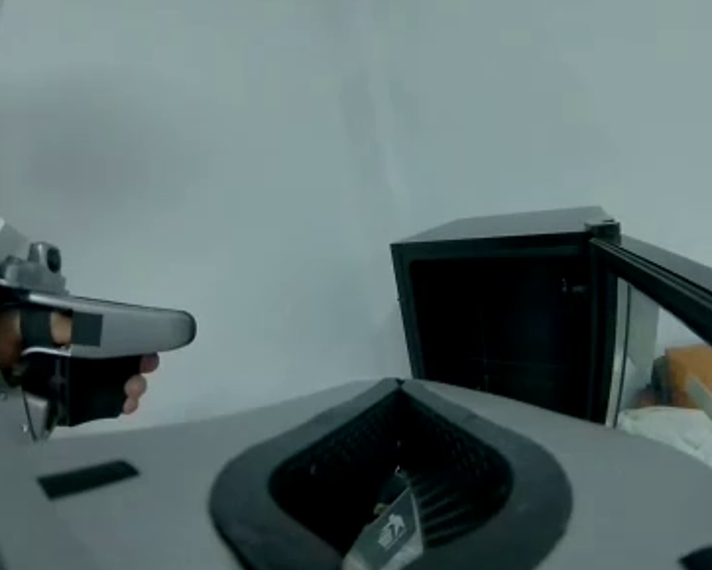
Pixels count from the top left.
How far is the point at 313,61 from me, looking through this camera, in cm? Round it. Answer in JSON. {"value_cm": 79}
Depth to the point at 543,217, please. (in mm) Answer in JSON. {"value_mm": 522}
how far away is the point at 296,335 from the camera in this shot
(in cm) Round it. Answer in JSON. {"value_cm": 82}
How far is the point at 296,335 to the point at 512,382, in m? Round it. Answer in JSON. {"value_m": 0.62}
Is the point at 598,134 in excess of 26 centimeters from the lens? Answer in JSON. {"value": true}
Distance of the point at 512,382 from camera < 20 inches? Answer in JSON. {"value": false}
